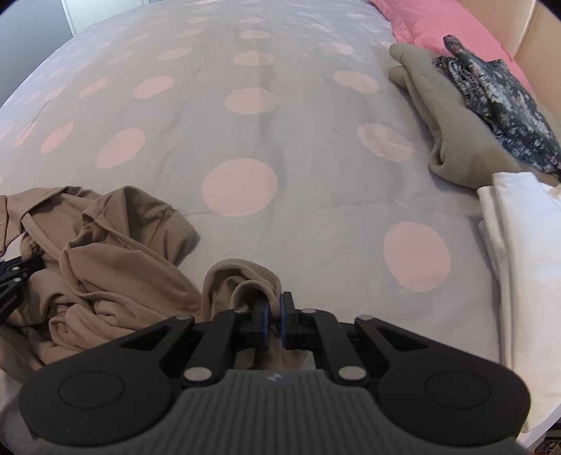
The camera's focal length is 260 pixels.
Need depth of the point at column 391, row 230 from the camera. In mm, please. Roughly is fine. 226 millimeters
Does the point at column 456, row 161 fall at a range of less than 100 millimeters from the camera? no
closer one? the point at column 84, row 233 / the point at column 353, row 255 the point at column 84, row 233
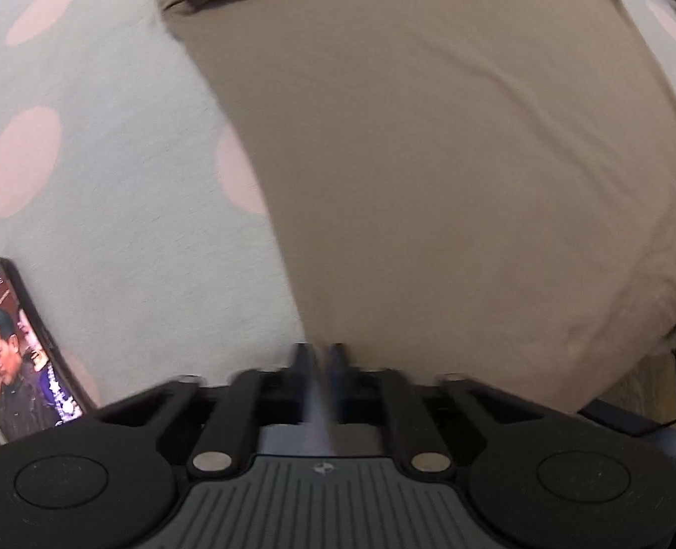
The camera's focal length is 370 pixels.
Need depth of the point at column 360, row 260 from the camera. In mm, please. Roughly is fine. 169 millimeters
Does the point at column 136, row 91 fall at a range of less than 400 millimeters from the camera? yes
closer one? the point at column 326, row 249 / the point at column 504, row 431 the point at column 504, row 431
